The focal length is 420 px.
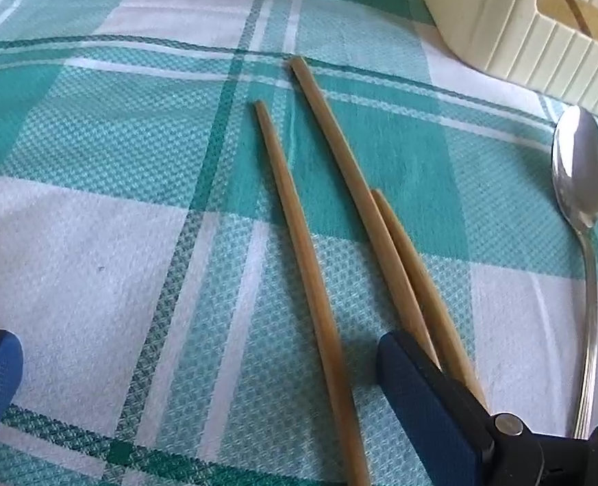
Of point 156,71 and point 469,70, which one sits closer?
point 156,71

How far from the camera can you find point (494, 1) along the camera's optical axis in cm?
17.9

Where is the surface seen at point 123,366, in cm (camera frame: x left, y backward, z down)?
(4.5, -10.3, 3.4)

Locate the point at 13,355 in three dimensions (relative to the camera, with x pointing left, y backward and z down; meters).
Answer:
(0.073, -0.090, 0.031)

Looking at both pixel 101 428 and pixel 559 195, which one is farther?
pixel 559 195

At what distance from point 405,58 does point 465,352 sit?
0.154m

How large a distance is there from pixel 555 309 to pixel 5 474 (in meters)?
0.185

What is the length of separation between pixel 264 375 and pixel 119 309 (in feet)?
0.147

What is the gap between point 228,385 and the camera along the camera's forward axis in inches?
4.19

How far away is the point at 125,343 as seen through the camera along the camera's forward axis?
10.7cm

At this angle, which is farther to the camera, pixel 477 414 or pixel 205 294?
pixel 205 294

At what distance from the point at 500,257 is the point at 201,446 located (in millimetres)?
119

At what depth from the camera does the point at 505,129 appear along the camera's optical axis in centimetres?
18.9

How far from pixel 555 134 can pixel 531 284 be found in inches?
3.16

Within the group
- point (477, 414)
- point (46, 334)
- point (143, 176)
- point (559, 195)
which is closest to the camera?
point (477, 414)

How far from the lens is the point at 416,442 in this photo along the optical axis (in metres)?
0.091

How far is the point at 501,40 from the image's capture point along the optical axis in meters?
0.193

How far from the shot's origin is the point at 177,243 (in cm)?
12.6

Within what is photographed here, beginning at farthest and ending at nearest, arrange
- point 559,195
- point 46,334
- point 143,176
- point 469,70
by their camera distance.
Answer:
point 469,70, point 559,195, point 143,176, point 46,334

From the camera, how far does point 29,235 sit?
117 mm

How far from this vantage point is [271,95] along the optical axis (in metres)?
0.169

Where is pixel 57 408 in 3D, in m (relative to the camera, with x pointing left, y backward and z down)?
(0.061, -0.093, 0.046)

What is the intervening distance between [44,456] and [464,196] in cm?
16.5
